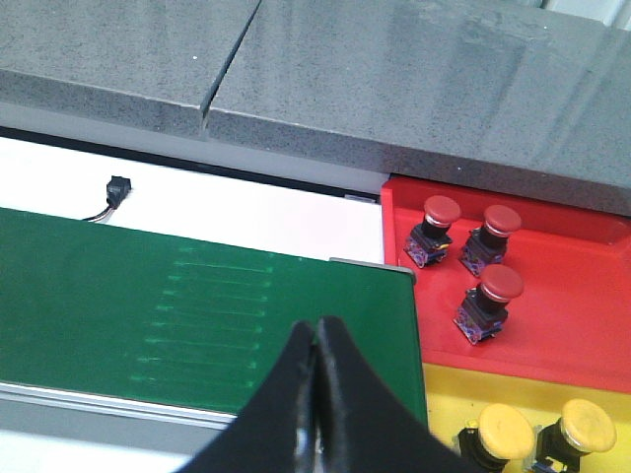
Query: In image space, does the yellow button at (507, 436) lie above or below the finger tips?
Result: below
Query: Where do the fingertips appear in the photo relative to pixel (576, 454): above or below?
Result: above
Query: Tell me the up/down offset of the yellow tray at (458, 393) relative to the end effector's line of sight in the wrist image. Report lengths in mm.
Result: 215 millimeters down
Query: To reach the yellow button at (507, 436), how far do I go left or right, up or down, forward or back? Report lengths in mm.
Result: 126 millimeters right; 176 millimeters down; 160 millimeters forward
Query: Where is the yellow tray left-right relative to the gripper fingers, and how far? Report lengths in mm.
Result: 122 millimeters right
